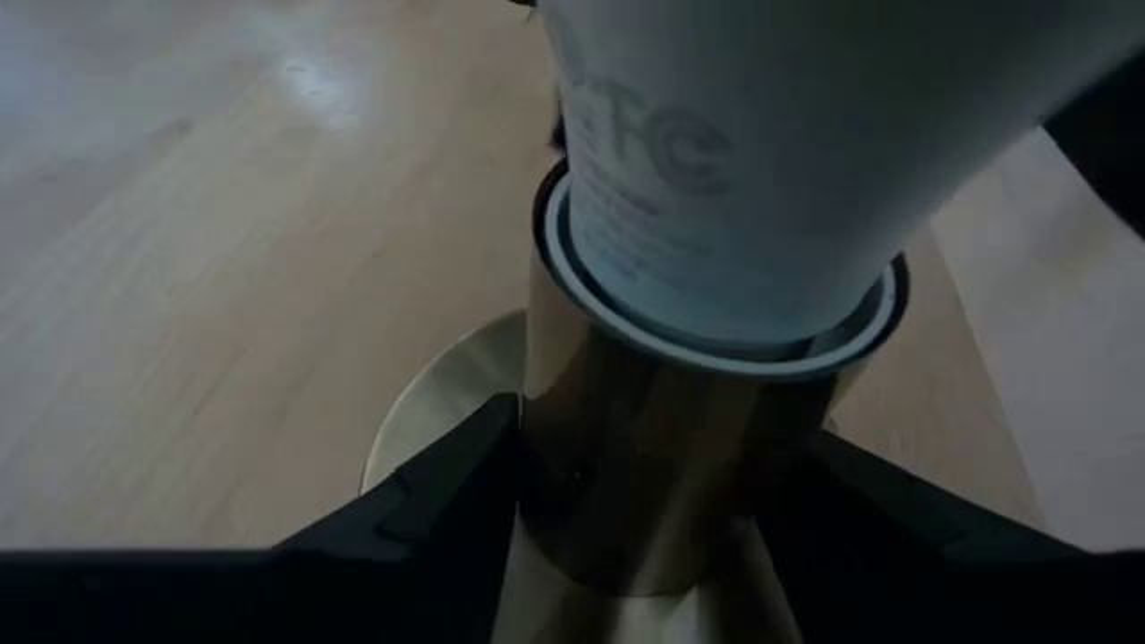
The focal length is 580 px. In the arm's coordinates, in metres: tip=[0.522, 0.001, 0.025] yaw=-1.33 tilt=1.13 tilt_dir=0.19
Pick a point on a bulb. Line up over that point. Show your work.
Bulb: pixel (788, 144)
Going straight down, the gripper lands at: (613, 486)
Offset right in the picture ~ -0.001 m
Offset up in the picture ~ -0.021 m, after correcting for the viewing angle (in raw pixels, the point is above the landing spot)
Picture right, in the arm's axes = (cos(yaw), sin(yaw)) = (cos(-1.33), sin(-1.33)) = (0.238, -0.971)
Picture up, in the arm's axes = (-sin(yaw), cos(yaw)) = (0.971, 0.238)
Move = offset right * picture right + offset up * picture up = -0.001 * (0.238, -0.971) + (-0.021) * (0.971, 0.238) = (-0.021, -0.004) m
Target = tip + move = (0.522, 0.001) + (-0.021, -0.004) = (0.501, -0.003) m
Length of the move = sqrt((-0.021)**2 + (-0.004)**2) = 0.021 m
Lined up before moving (within 0.02 m)? 0.021 >= 0.02, so no
